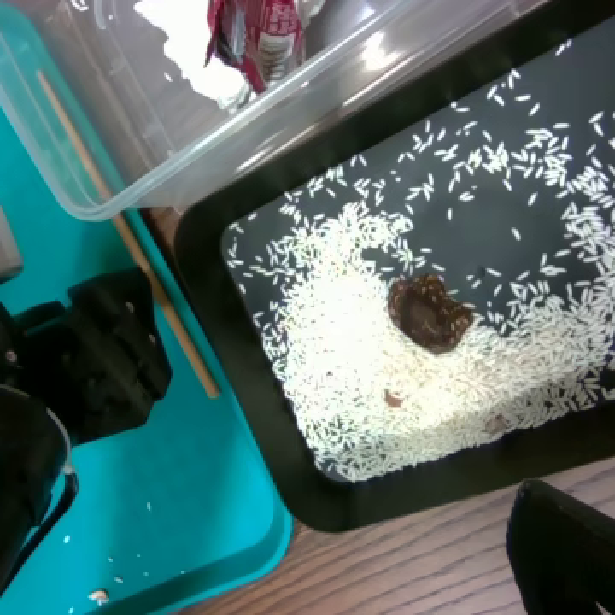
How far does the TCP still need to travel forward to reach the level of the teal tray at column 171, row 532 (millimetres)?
198 mm.
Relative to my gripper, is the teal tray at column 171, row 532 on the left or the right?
Left.
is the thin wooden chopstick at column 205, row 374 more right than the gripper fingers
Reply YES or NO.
NO.
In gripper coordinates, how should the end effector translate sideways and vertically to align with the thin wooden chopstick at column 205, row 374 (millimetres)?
23 mm left; 108 mm down.
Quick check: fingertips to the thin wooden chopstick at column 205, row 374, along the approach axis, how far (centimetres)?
21.9 cm.
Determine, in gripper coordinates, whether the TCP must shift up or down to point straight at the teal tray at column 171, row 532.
Down.
